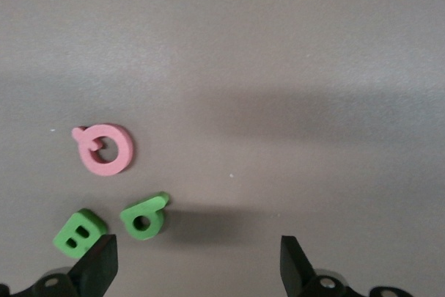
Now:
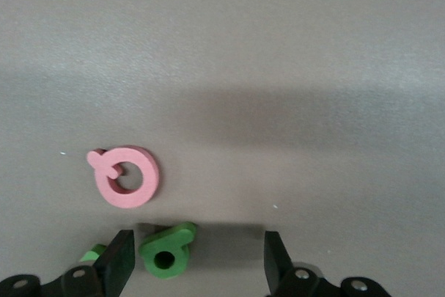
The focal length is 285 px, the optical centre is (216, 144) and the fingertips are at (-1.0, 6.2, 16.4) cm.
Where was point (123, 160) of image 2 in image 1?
[102, 135]
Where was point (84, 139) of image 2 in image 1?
[71, 118]
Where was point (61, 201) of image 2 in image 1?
[51, 171]
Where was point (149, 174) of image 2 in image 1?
[124, 146]
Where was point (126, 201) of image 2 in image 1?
[105, 169]
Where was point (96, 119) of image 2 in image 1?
[80, 101]
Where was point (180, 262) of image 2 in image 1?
[155, 225]
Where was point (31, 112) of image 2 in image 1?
[26, 95]
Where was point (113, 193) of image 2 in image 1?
[94, 163]
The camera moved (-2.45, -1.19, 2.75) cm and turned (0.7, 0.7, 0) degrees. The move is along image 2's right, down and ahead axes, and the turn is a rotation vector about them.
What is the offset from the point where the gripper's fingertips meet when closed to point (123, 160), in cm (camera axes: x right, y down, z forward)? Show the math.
Same point in image 1: (102, 135)
Lens distortion: small
Without the rotation = (102, 135) rotated by (-0.7, -0.7, 0) degrees = (98, 138)
Parallax in x = 98 - 123 = -25 px
Pixels from centre = 98 - 216 = -118 px
Depth = (focal length × move right - pixels from centre × move ahead) / parallax = (285 × (-2.45) - (-118) × 2.75) / (-25) = (-698.25 - (-324.5)) / (-25) = -373.75 / (-25) = 14.9 cm
Right of the camera = (x - centre x) × depth / focal length = (123 - 216) × 14.9 / 285 = -4.9 cm
Down from the camera = (y - centre y) × depth / focal length = (160 - 144) × 14.9 / 285 = 0.8 cm
Offset = (right, down, depth) - fingertips = (-4.9, 0.8, 14.9) - (-1.0, 6.2, 16.4) = (-3.9, -5.4, -1.5) cm
Between the fingers? no
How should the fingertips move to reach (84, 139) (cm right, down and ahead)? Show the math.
Same point in image 1: (71, 118)
Lens distortion: small
Without the rotation = (71, 118) rotated by (-0.7, -0.7, 0) degrees = (67, 121)
Parallax in y = 121 - 139 = -18 px
Pixels from centre = 121 - 144 = -23 px
Depth = (focal length × move down - pixels from centre × move ahead) / parallax = (285 × (-1.19) - (-23) × 2.75) / (-18) = (-339.15 - (-63.25)) / (-18) = -275.9 / (-18) = 15.3 cm
Right of the camera = (x - centre x) × depth / focal length = (84 - 216) × 15.3 / 285 = -7.1 cm
Down from the camera = (y - centre y) × depth / focal length = (139 - 144) × 15.3 / 285 = -0.3 cm
Offset = (right, down, depth) - fingertips = (-7.1, -0.3, 15.3) - (-1.0, 6.2, 16.4) = (-6.1, -6.5, -1.1) cm
Between the fingers? no
